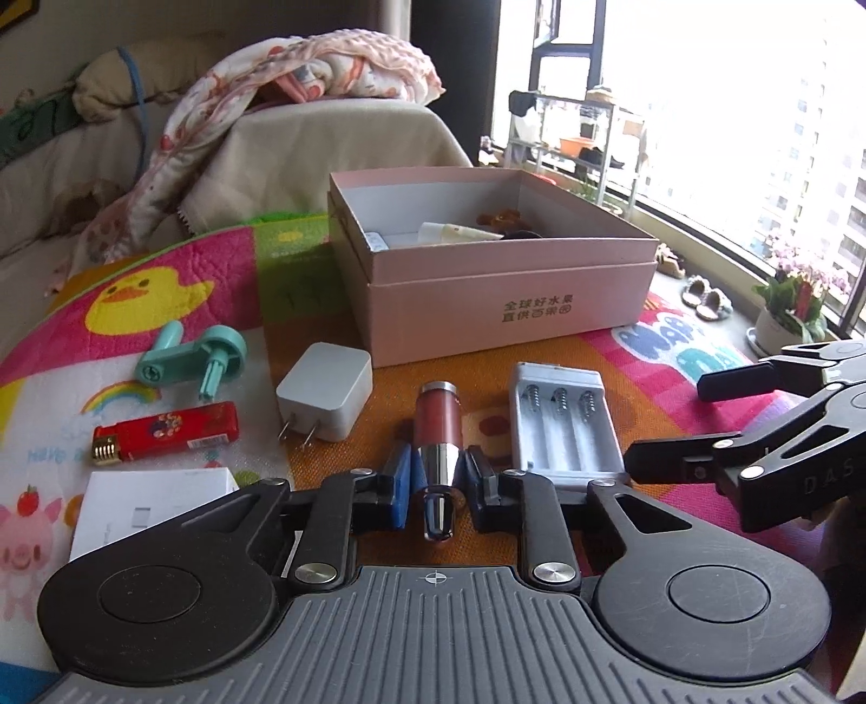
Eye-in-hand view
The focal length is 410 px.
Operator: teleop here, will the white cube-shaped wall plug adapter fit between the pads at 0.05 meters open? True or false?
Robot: true
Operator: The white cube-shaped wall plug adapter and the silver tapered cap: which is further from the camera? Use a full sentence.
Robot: Looking at the white cube-shaped wall plug adapter and the silver tapered cap, the one further back is the white cube-shaped wall plug adapter.
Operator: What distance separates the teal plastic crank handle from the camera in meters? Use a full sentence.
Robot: The range from the camera to the teal plastic crank handle is 0.189 meters.
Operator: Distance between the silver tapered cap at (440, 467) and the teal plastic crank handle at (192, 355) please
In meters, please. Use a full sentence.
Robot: Taking depth into account, the silver tapered cap and the teal plastic crank handle are 0.147 meters apart.
